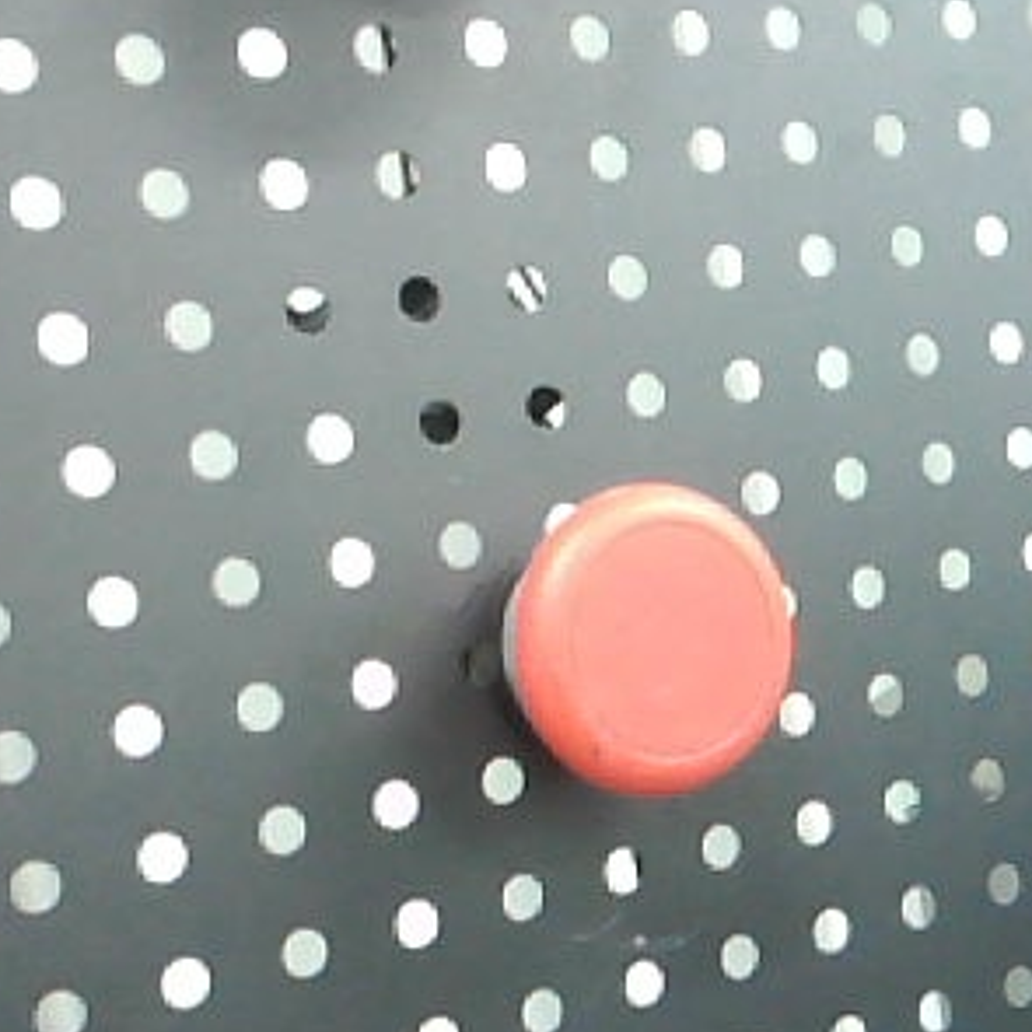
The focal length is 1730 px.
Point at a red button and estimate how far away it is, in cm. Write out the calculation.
Position in the image: (645, 638)
Edges: (547, 536), (755, 744)
Apparent size = sqrt((755 - 547)^2 + (744 - 536)^2) = 294 px
Actual size ≈ 3.8 cm
Depth = focal length * actual size / apparent size = 1730 * 3.8 / 294 = 22.4 cm
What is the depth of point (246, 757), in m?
0.217
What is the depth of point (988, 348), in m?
0.260
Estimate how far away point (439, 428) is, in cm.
22.9
